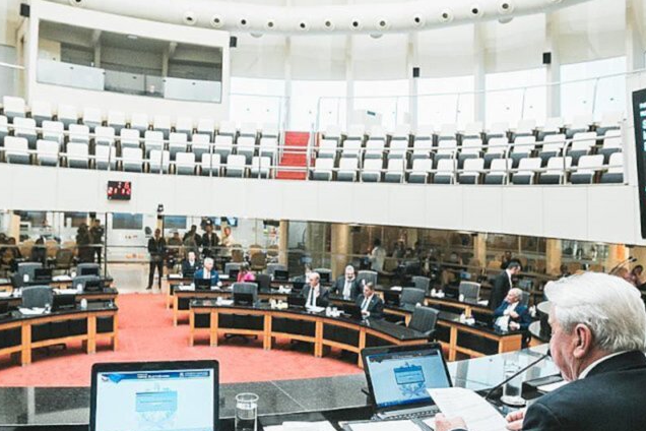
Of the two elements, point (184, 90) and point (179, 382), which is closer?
point (179, 382)

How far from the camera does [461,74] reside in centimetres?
1573

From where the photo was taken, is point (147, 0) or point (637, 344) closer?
point (637, 344)

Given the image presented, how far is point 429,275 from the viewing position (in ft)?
41.3

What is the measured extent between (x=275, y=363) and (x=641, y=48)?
12.2 metres

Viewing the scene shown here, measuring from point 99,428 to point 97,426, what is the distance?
1 centimetres

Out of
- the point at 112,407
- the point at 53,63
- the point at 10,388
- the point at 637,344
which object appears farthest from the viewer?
the point at 53,63

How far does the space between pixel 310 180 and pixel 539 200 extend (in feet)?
17.4

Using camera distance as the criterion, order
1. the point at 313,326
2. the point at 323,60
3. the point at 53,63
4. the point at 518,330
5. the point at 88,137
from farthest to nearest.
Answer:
the point at 323,60 > the point at 53,63 > the point at 88,137 > the point at 313,326 > the point at 518,330

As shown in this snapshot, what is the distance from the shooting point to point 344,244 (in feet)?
44.9

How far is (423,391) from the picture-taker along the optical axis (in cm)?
235

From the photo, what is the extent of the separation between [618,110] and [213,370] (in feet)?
41.1

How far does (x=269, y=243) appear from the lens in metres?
14.0

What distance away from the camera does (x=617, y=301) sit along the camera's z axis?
1565 mm

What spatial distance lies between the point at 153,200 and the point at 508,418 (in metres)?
10.6

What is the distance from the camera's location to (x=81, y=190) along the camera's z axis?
10.7 metres

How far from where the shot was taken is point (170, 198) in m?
11.5

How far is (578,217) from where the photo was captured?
764 cm

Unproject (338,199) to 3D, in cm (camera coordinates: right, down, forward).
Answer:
(37, -34, 1154)

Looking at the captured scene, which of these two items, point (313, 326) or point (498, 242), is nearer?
point (313, 326)

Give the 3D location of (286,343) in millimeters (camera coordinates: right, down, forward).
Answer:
(-675, 2406, 9156)

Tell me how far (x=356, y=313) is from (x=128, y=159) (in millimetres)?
6599

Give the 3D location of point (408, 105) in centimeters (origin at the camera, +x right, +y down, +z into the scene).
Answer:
(277, -351, 1613)
